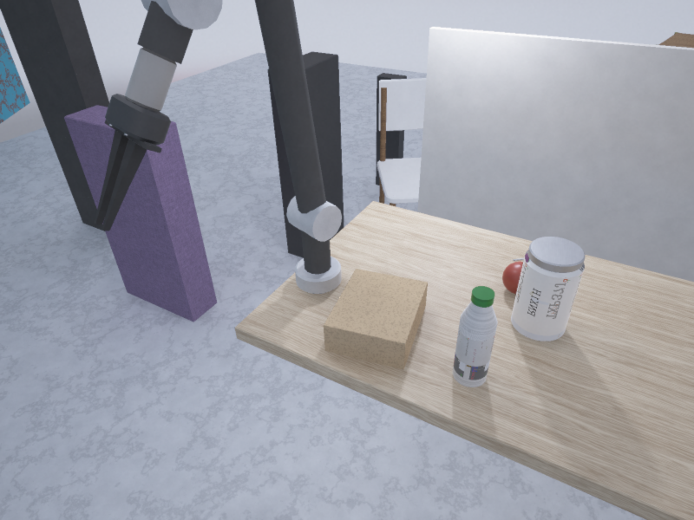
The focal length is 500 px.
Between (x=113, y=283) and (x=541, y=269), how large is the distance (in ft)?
7.434

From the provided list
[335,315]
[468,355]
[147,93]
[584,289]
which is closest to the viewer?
[147,93]

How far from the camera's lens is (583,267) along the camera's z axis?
742mm

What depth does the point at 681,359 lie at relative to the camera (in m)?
0.769

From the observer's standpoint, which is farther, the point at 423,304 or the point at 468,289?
the point at 468,289

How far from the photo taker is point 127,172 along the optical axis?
0.590 m

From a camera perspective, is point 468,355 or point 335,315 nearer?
point 468,355

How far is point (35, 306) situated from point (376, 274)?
2128mm

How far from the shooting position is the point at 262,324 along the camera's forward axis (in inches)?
33.74

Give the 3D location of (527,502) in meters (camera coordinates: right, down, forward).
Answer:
(0.551, 0.742, 1.524)

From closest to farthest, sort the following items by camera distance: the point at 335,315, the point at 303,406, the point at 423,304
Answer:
the point at 335,315
the point at 423,304
the point at 303,406

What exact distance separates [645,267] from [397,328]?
0.868 meters

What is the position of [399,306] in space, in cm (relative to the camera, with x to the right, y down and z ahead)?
(8.4, 7.5, 80.1)

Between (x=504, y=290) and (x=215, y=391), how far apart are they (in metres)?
1.344

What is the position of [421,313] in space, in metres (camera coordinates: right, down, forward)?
(0.125, 0.090, 0.841)

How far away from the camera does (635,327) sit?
829mm

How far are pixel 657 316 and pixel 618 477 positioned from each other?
0.349 m

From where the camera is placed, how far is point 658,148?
112.5 cm

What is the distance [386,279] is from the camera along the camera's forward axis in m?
0.860

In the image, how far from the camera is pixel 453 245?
1.040m

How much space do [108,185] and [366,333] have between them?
406 millimetres

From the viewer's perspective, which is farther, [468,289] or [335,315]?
[468,289]

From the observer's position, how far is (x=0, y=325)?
2.243 metres
